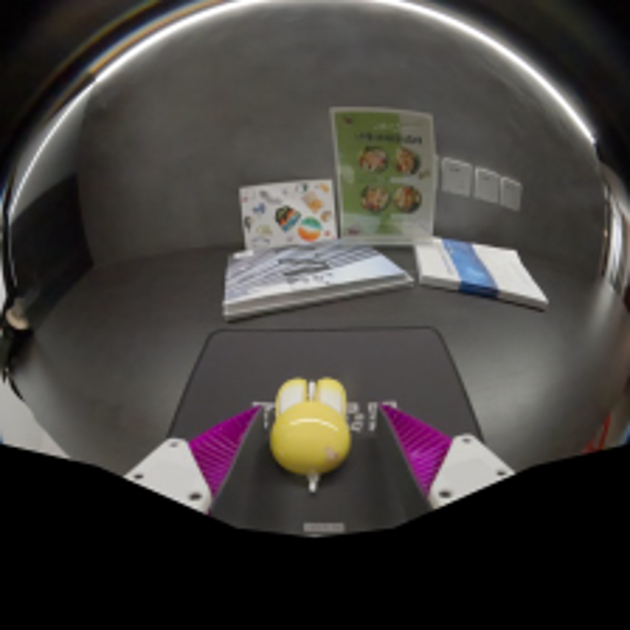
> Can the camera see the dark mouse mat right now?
Yes.
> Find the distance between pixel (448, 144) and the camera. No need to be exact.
It's about 0.42 m away.
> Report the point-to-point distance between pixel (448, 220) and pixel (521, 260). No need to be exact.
0.29 m or so.
